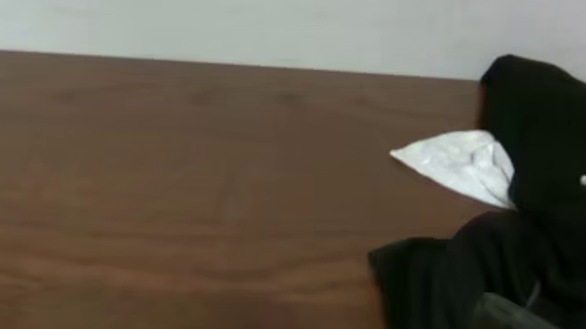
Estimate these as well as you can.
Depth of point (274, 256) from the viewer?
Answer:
Approximately 35.6 cm.
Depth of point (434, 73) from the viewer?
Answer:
Approximately 65.6 cm.
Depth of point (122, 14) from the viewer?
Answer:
Approximately 57.1 cm.
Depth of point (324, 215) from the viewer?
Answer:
Approximately 40.0 cm.
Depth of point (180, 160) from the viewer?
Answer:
Approximately 43.2 cm.
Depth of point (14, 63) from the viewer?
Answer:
Approximately 54.1 cm.
